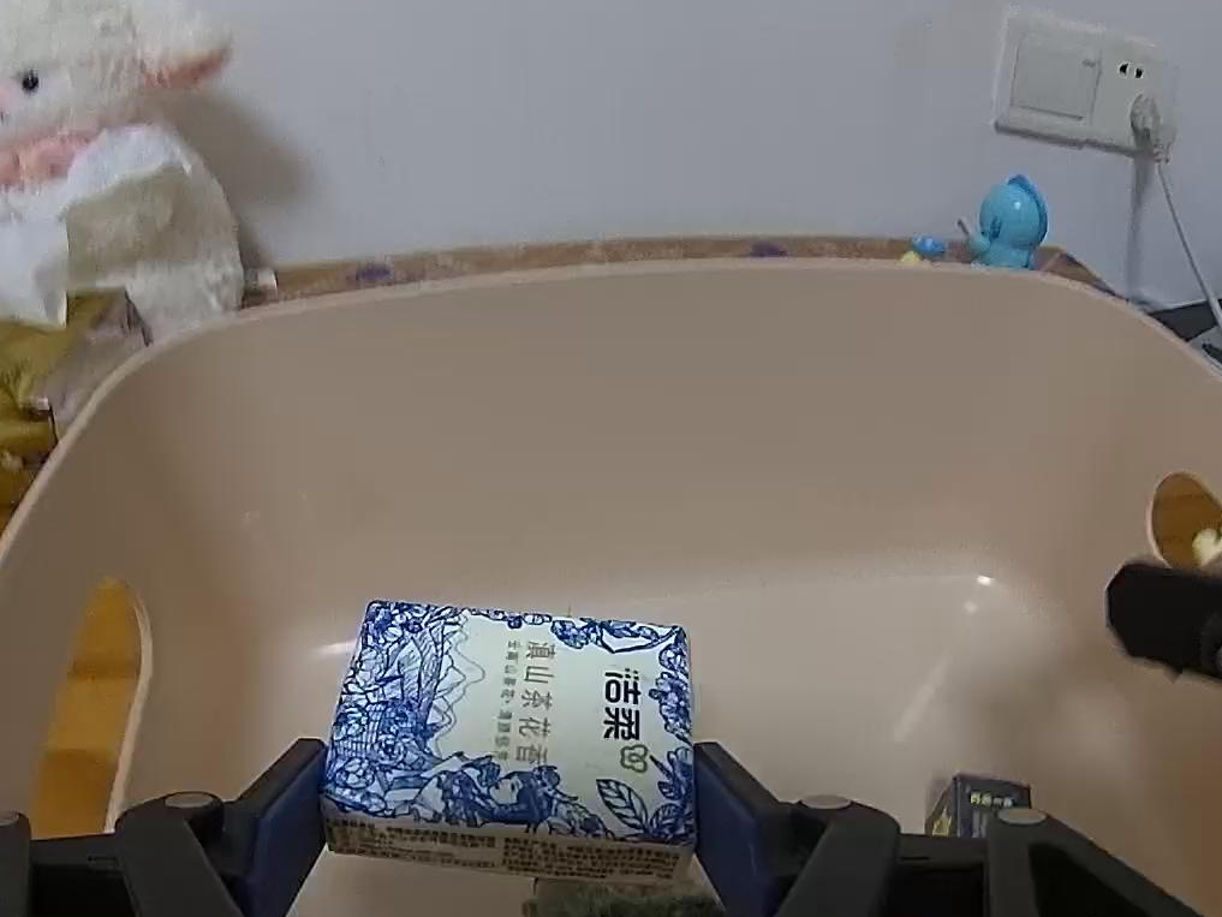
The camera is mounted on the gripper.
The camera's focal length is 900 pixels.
<question>If the beige plastic basket seen at <886, 484> were pushed sideways toward the image's nearest edge, would it go right or left?</question>
<answer>Right</answer>
<question>Pulling the beige plastic basket seen at <886, 484> to centre it in the picture: is the trailing edge its left or right side?</question>
<answer>Right</answer>
